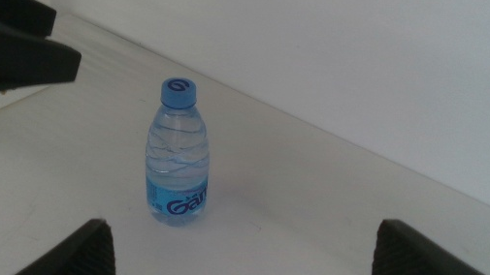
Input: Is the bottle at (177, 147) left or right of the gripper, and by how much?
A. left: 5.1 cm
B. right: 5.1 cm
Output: A
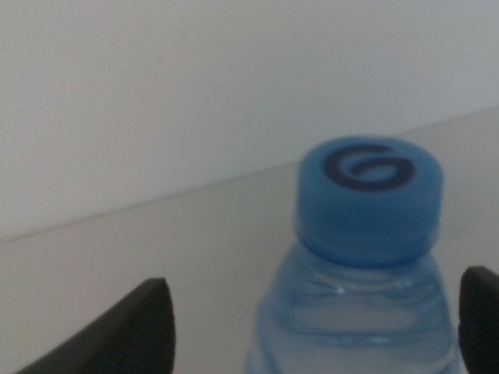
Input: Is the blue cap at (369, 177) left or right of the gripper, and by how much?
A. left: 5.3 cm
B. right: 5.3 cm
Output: B
